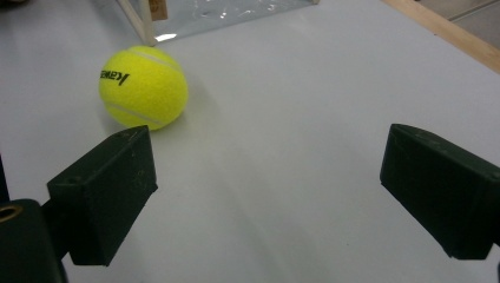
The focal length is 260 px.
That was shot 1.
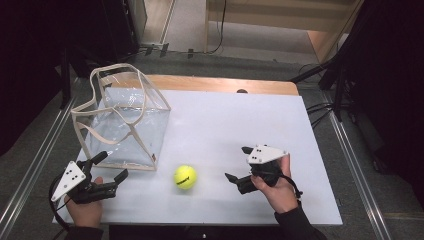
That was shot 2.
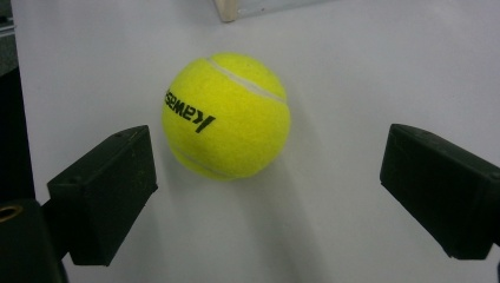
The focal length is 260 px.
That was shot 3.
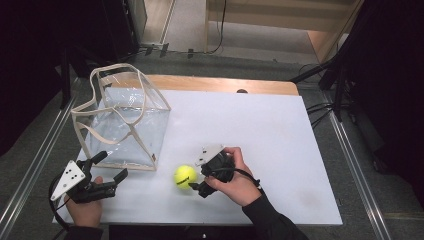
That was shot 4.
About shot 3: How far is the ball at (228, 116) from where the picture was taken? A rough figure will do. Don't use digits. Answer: Eleven centimetres
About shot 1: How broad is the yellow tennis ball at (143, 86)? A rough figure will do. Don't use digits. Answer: Six centimetres
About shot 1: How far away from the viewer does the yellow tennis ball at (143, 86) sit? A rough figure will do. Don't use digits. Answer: Eighteen centimetres
